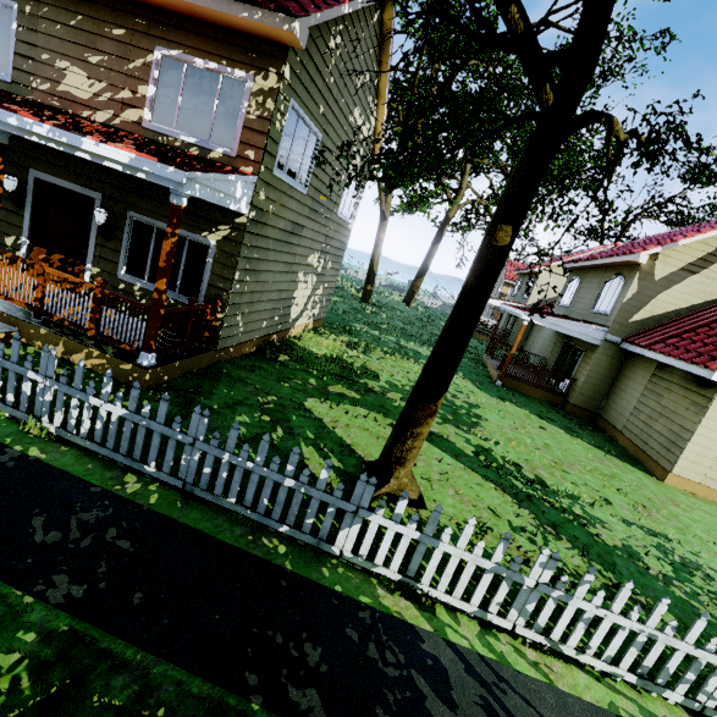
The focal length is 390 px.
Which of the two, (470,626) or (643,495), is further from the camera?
(643,495)

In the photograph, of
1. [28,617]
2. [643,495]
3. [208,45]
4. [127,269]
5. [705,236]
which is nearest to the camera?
[28,617]

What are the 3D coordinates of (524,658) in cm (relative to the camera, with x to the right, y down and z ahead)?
(170, 308, 394)

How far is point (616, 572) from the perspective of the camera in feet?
18.9

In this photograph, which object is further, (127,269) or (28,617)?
(127,269)

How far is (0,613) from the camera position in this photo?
2.95 m

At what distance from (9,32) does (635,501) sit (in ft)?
53.6

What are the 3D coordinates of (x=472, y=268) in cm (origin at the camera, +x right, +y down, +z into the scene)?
(145, -116, 497)

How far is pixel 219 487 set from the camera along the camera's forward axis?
4560 mm

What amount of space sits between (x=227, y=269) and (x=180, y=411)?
125 inches

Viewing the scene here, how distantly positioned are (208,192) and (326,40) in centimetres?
454

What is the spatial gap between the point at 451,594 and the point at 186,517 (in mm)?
3046

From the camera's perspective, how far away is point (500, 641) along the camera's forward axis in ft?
13.3

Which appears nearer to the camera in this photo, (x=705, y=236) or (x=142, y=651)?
(x=142, y=651)

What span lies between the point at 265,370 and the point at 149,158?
15.6 feet

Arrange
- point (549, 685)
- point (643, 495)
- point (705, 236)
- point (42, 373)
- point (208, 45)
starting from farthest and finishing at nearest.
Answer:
point (705, 236), point (643, 495), point (208, 45), point (42, 373), point (549, 685)

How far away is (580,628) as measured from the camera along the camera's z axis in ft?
13.1

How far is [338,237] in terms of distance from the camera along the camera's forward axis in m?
13.8

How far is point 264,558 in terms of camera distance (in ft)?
13.6

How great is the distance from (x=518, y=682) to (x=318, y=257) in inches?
438

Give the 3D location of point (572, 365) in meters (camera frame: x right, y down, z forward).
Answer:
(12.00, 0.41, 21.66)

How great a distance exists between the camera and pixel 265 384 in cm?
828

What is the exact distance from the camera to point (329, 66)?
850 centimetres
